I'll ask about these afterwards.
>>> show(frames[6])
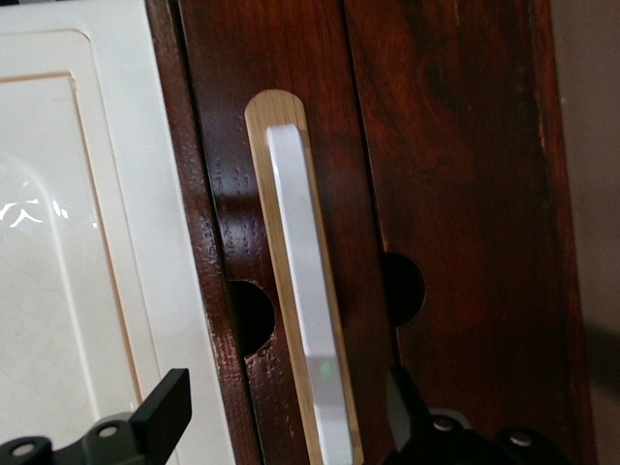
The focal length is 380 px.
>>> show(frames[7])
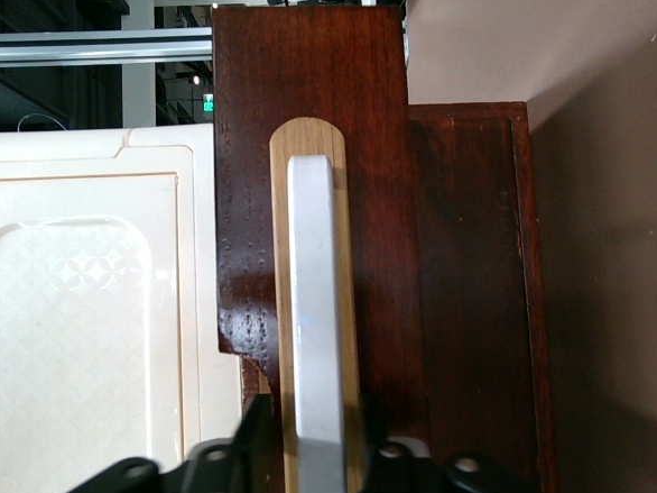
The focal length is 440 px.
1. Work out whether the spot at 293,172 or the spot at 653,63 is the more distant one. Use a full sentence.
As for the spot at 293,172 and the spot at 653,63, the farther away is the spot at 653,63.
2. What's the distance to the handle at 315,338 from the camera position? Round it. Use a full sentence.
The handle at 315,338 lies at roughly 14 cm from the camera.
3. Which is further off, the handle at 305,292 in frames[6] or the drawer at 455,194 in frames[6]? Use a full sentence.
Of the handle at 305,292 in frames[6] and the drawer at 455,194 in frames[6], the more remote from the camera is the drawer.
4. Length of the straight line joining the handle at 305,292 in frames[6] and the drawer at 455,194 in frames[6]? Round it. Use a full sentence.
The 3D distance between the handle at 305,292 in frames[6] and the drawer at 455,194 in frames[6] comes to 9 cm.
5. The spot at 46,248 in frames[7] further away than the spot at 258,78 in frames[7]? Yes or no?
Yes
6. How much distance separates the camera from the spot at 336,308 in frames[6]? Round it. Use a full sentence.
From the lens, the spot at 336,308 in frames[6] is about 18 cm away.
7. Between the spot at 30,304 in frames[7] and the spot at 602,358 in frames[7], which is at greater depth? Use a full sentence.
Between the spot at 30,304 in frames[7] and the spot at 602,358 in frames[7], the more distant from the lens is the spot at 30,304 in frames[7].
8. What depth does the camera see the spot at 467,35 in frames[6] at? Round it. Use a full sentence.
The range from the camera to the spot at 467,35 in frames[6] is 19 cm.
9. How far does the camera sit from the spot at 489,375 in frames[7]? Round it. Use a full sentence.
Relative to the camera, the spot at 489,375 in frames[7] sits at a depth of 28 cm.
